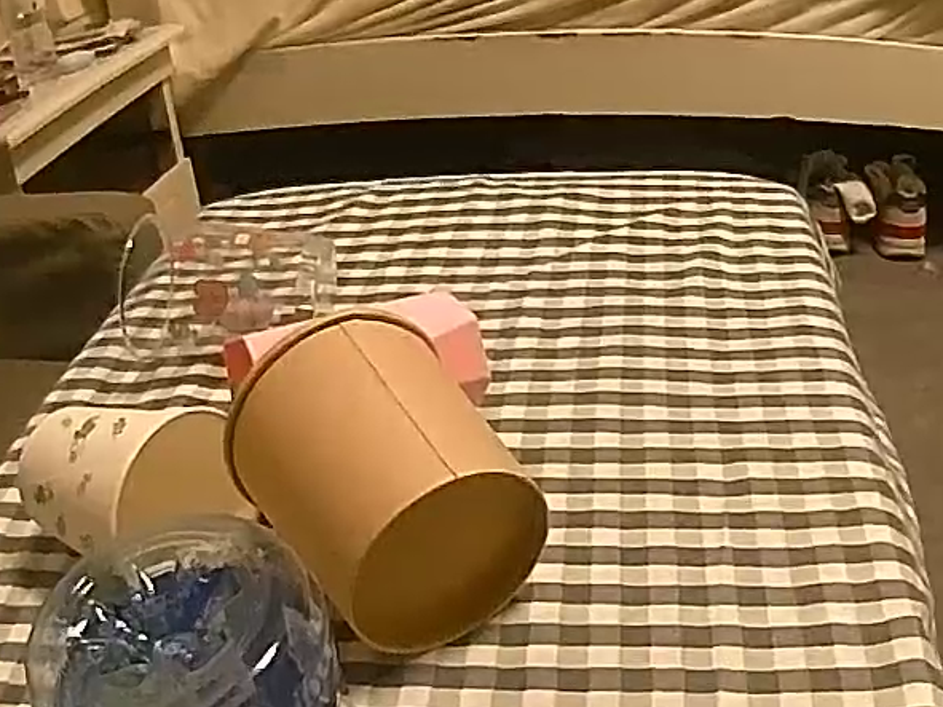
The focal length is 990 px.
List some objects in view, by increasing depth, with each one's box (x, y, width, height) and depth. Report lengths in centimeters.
- brown paper bucket: [225, 310, 322, 344], 29.4 cm
- white paper cup: [18, 407, 234, 147], 30.3 cm
- pink box: [222, 289, 268, 112], 38.9 cm
- clear plastic container: [121, 217, 216, 142], 42.0 cm

